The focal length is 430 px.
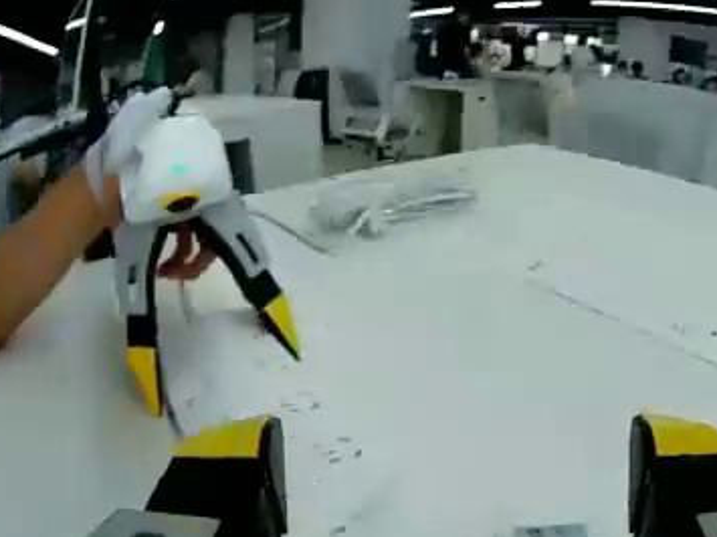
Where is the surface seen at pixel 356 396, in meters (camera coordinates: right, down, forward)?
(-0.004, 0.086, 0.281)

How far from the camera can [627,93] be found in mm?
894

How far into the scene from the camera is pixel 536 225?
1.697ft

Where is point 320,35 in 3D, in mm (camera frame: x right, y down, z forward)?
(-525, -2473, 4122)

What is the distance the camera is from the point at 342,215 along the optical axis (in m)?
0.532

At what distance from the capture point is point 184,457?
8.9 cm

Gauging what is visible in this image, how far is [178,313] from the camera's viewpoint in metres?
0.392

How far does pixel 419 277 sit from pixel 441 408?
0.592ft

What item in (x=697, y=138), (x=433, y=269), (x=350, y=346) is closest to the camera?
(x=350, y=346)

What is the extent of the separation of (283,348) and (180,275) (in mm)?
102

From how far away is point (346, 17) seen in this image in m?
3.923

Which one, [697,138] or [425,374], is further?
[697,138]

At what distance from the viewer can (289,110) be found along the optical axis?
2.135m

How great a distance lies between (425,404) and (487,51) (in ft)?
15.407

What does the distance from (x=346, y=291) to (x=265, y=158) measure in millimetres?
1888

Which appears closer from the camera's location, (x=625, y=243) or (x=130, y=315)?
(x=130, y=315)

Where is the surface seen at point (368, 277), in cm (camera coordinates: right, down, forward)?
(1.0, 0.9, 43.2)

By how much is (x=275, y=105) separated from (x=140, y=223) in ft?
7.153

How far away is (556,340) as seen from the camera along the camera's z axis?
30.6 cm

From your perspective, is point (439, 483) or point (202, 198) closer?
point (439, 483)

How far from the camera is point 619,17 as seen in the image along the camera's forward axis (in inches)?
141.28

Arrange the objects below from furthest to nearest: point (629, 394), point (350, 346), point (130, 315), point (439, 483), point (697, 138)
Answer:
point (697, 138) → point (350, 346) → point (130, 315) → point (629, 394) → point (439, 483)

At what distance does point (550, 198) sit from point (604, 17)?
4828 mm
